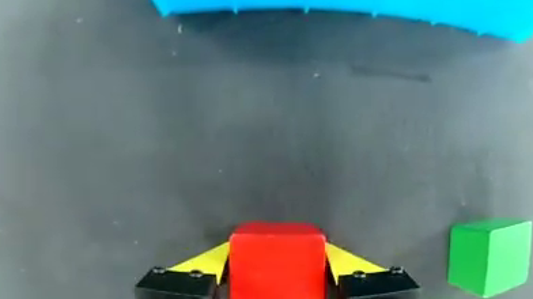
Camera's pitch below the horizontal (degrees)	82
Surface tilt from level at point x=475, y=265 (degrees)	89
